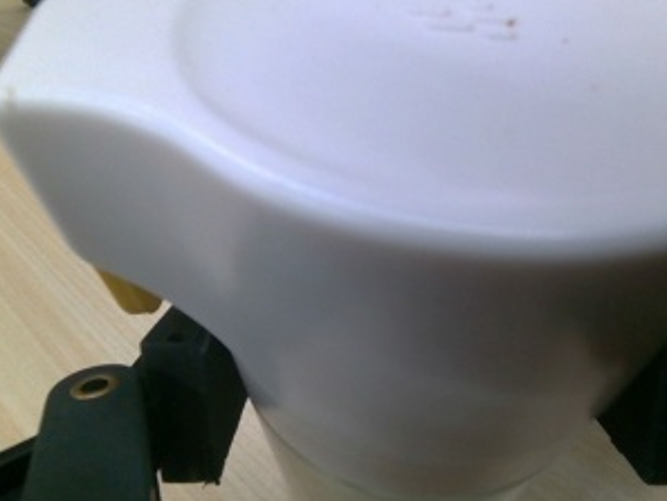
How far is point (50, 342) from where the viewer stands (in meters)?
0.19

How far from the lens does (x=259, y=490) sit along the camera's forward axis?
0.14 metres

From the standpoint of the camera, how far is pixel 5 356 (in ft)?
0.61

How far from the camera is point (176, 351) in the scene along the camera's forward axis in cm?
7.2

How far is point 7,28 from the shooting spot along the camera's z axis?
364mm
